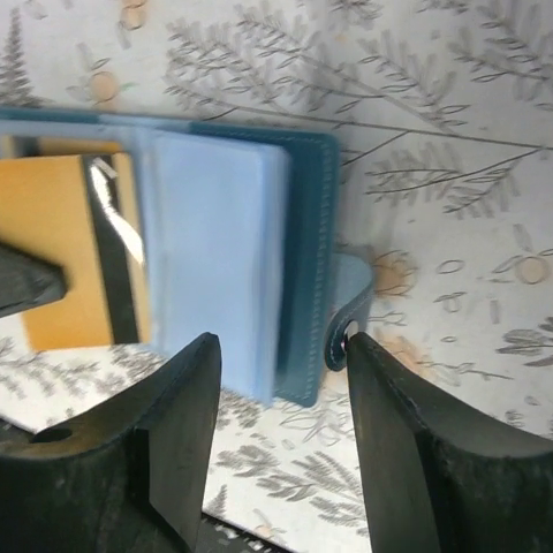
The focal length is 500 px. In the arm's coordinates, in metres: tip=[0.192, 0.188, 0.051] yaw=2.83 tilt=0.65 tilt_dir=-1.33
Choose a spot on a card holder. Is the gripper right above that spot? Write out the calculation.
Card holder: pixel (326, 277)
Going straight down, the gripper lands at: (314, 309)
Error right in the image ≈ 0.004 m
Error up in the image ≈ 0.012 m
Image right, in the arm's axes = (cos(yaw), sin(yaw)) = (cos(2.83), sin(2.83)) = (-0.952, 0.307)
Image up, in the arm's axes = (-sin(yaw), cos(yaw)) = (-0.307, -0.952)
Move = error right × image right + error up × image up = 0.004 × (-0.952, 0.307) + 0.012 × (-0.307, -0.952) = (-0.007, -0.010) m
Goal = tip + move = (0.192, 0.188) + (-0.007, -0.010) = (0.185, 0.178) m
Length of the move = √((-0.007)² + (-0.010)²) = 0.012 m
Lined up (within 0.02 m)? 0.012 < 0.02, so yes
